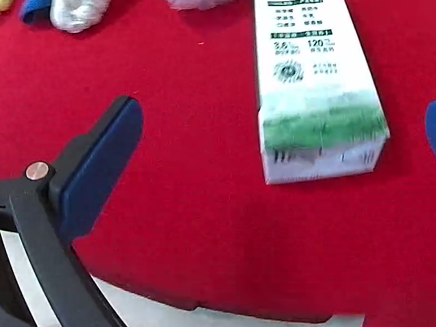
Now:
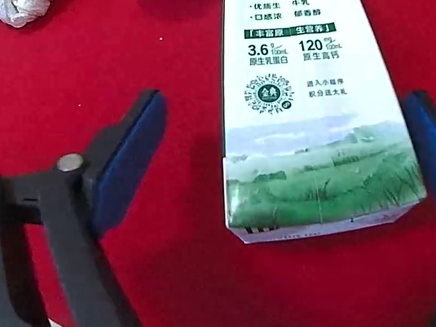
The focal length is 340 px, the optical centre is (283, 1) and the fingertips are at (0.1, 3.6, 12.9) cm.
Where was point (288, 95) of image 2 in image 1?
[301, 73]
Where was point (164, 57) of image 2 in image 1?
[205, 56]
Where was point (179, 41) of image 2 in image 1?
[216, 45]
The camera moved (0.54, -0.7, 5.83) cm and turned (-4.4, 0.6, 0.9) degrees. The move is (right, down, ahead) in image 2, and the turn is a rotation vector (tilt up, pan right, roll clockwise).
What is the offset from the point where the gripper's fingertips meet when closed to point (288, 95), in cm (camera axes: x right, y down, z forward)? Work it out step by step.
In image 1: (301, 73)
Lens distortion: small
With the camera's turn undone = (301, 73) rotated by (4.4, -0.6, -0.9) degrees = (298, 46)
Parallax in y = 46 - 95 = -49 px
Pixels from centre = 46 - 1 = 45 px
Depth = (focal length * move down - pixels from centre * move ahead) / parallax = (340 * (-0.7) - 45 * 5.83) / (-49) = (-238 - 262.35) / (-49) = -500.35 / (-49) = 10.2 cm
Right of the camera = (x - centre x) * depth / focal length = (288 - 283) * 10.2 / 340 = 0.1 cm
Down from the camera = (y - centre y) * depth / focal length = (95 - 1) * 10.2 / 340 = 2.8 cm
From the fingertips = (right, down, depth) - fingertips = (0.1, 2.8, 10.2) - (0.1, 3.6, 12.9) = (0.0, -0.8, -2.7) cm
Between the fingers? maybe
